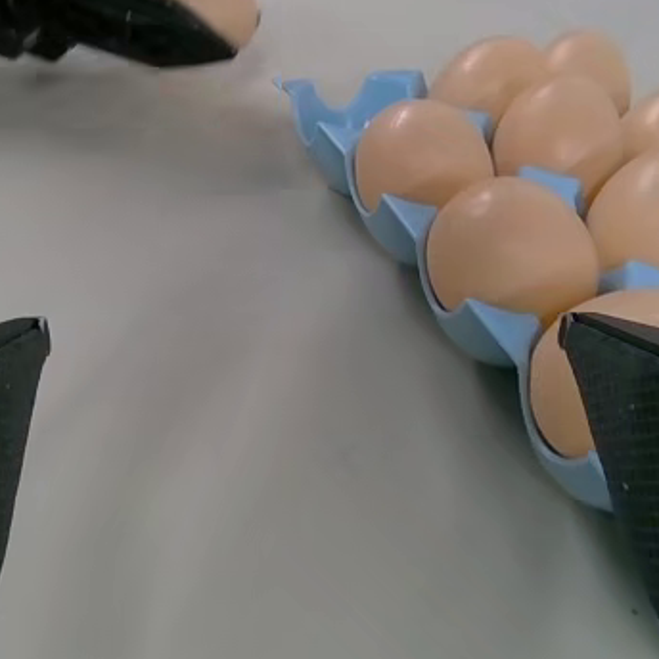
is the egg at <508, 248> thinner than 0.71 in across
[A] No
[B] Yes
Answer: [A] No
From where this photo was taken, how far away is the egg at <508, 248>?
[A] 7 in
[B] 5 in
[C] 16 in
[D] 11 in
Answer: [A] 7 in
